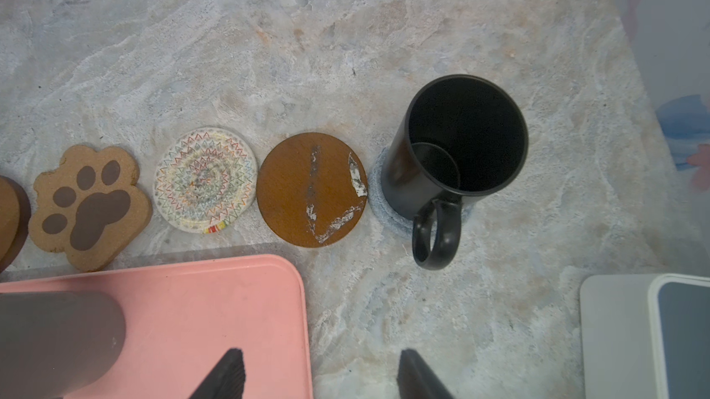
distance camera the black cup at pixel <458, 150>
26.2 cm.
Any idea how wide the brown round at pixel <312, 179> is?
10.8 cm.
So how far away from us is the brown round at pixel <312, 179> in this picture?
27.8 cm.
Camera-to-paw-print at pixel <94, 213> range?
28.3 cm.
